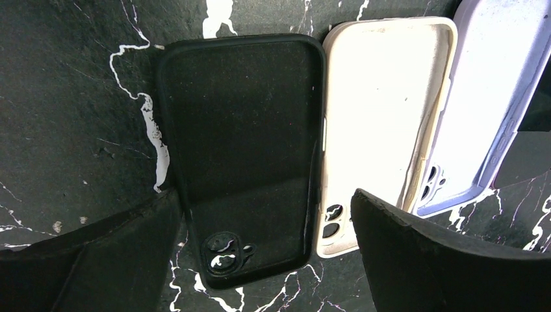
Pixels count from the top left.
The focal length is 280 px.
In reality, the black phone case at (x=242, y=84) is 8.0cm wide.
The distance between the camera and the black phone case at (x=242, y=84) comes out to 12.6cm.
